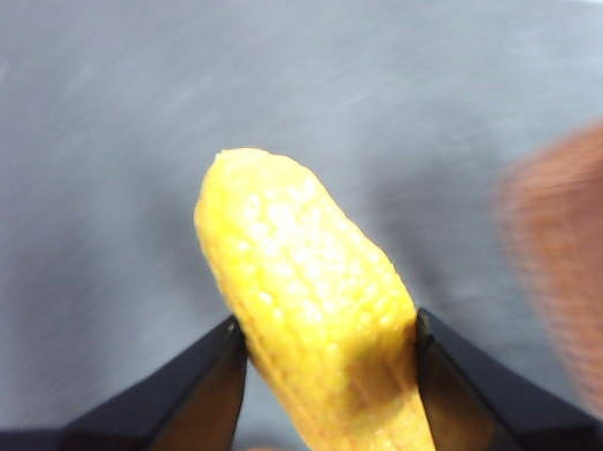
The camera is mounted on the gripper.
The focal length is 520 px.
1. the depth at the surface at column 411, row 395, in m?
Roughly 0.121 m.
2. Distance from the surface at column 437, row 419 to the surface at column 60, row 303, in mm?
Roughly 328 mm.
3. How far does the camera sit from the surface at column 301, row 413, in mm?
Roughly 117 mm.
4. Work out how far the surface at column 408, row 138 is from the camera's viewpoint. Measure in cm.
Roughly 56.8 cm.
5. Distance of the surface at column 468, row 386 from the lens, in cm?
Roughly 9.2 cm.
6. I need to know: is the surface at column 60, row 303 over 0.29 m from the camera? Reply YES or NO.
YES.
